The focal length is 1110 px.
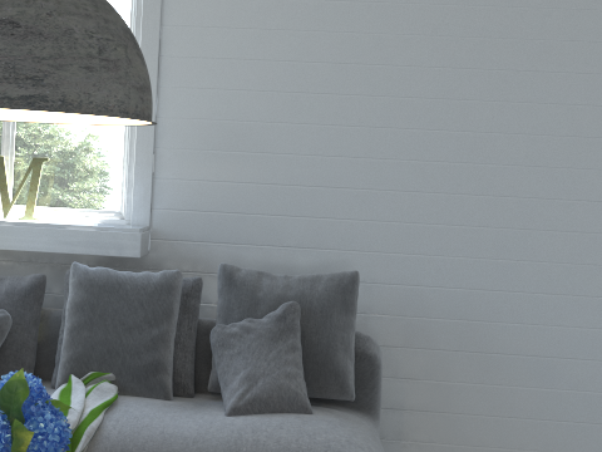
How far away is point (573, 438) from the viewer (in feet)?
17.8

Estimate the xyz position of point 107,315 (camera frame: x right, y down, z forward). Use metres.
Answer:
(-0.83, 0.39, 4.74)

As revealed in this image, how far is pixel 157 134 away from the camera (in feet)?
17.5

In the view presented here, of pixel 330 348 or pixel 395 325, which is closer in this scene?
pixel 330 348

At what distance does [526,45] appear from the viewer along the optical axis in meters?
5.33

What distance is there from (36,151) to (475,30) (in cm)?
220

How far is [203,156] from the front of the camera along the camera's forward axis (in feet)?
17.5

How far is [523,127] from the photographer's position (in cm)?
535

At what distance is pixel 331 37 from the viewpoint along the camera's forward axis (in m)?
5.32

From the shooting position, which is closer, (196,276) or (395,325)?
(196,276)

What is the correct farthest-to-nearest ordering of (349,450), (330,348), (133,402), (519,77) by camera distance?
1. (519,77)
2. (330,348)
3. (133,402)
4. (349,450)

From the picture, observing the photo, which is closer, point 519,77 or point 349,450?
point 349,450

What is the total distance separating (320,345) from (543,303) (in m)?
1.19

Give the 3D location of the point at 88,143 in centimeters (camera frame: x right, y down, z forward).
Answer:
(-105, -41, 541)

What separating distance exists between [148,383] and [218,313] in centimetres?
47

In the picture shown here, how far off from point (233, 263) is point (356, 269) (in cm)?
59

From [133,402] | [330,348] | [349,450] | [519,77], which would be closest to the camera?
[349,450]

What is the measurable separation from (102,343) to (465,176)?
190cm

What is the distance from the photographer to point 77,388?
176 inches

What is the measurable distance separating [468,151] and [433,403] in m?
1.21

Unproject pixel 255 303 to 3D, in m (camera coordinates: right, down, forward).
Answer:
(-0.20, 0.34, 4.89)

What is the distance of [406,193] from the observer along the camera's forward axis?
17.6 feet

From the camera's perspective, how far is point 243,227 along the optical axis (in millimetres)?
5364
